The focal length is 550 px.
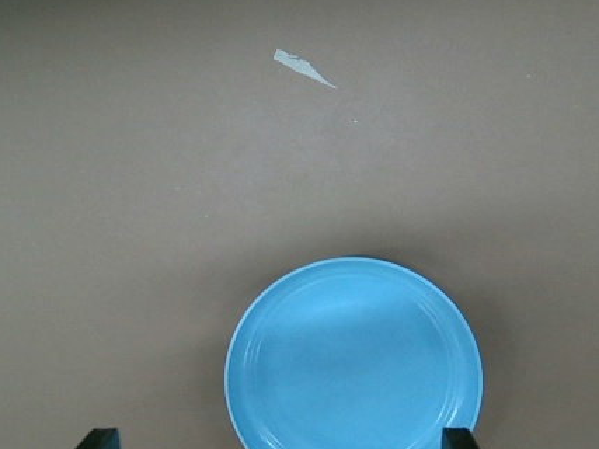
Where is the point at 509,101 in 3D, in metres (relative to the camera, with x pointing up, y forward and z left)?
(0.095, 0.417, -0.163)

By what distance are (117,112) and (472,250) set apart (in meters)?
0.30

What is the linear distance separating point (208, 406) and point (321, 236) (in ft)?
0.56

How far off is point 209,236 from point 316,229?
0.09m

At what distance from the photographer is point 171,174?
0.44m

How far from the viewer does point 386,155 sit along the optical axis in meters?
0.43

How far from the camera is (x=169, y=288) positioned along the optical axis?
44.4cm

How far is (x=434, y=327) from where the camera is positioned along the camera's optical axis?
1.387 ft

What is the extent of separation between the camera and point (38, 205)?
1.462 feet

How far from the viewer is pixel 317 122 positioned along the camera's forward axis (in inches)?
16.82

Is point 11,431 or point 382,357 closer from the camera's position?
point 382,357

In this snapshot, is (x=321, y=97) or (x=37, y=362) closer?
(x=321, y=97)

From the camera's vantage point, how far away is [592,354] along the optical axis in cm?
42.5

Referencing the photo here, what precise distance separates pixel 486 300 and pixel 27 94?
15.81 inches

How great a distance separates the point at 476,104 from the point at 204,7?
0.22m

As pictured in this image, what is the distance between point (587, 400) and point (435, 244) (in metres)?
0.18

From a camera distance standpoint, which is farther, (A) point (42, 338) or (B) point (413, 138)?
(A) point (42, 338)

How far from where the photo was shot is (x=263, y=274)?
438 mm

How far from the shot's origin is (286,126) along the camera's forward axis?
0.43 m

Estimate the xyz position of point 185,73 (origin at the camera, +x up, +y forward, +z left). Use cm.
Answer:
(11.8, 43.1, 8.9)

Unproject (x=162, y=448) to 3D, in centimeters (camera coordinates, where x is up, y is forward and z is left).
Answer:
(-18.7, 45.3, 11.5)
